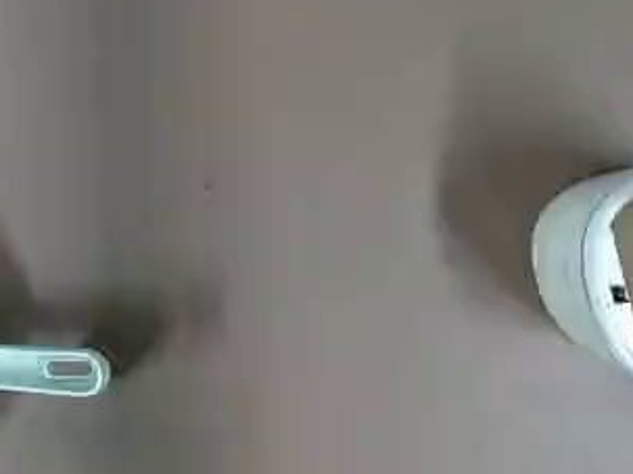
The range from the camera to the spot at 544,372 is 0.625 meters.
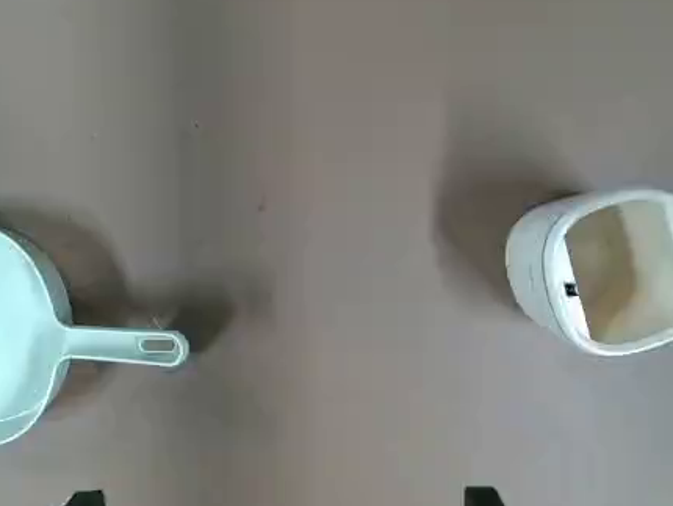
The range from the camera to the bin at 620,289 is 0.587 meters.
